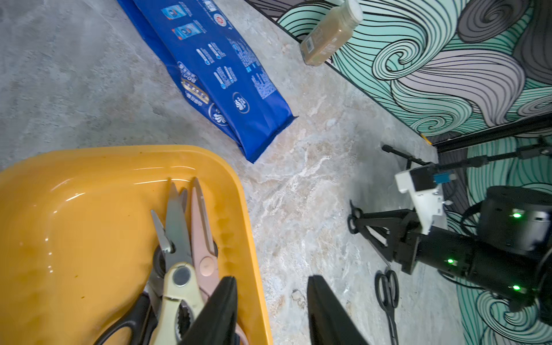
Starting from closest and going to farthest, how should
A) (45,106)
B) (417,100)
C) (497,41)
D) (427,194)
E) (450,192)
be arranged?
1. (45,106)
2. (427,194)
3. (497,41)
4. (417,100)
5. (450,192)

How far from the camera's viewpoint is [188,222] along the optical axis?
21.3cm

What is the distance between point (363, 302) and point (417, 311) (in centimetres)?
21.6

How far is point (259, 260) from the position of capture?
256 millimetres

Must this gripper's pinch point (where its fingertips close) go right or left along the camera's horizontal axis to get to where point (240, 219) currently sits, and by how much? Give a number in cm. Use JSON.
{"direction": "left", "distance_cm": 3.1}

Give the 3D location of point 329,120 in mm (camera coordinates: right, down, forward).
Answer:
(116, -105, 390)

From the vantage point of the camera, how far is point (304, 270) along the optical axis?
293 millimetres

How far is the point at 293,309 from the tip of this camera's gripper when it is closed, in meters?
0.217

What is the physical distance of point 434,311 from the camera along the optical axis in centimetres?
49.6

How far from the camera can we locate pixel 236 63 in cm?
24.7

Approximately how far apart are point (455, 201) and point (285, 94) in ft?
2.479

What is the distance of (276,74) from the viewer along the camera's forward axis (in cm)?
33.2

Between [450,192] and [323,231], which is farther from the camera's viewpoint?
[450,192]

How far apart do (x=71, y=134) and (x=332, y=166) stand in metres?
0.359

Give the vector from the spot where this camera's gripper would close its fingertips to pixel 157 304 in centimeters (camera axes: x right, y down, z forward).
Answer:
(-10.3, 5.7, 7.8)

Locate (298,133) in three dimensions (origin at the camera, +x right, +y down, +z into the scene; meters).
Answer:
(0.045, -0.068, 0.335)

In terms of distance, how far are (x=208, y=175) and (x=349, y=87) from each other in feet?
1.312

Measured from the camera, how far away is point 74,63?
18.7 cm

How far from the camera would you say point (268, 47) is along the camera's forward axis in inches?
13.02

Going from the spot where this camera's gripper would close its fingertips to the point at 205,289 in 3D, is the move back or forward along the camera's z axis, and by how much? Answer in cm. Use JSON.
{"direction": "forward", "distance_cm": 9.5}

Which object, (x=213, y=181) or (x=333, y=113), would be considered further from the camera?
(x=333, y=113)

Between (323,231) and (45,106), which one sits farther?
(323,231)

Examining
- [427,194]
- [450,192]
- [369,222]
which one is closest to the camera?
[427,194]

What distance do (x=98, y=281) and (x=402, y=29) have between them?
59.1 centimetres

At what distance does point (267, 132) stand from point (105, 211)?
7.79 inches

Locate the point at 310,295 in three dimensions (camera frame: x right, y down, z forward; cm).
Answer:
(1.7, 5.1, 8.8)

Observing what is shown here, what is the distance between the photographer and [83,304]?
15.9 centimetres
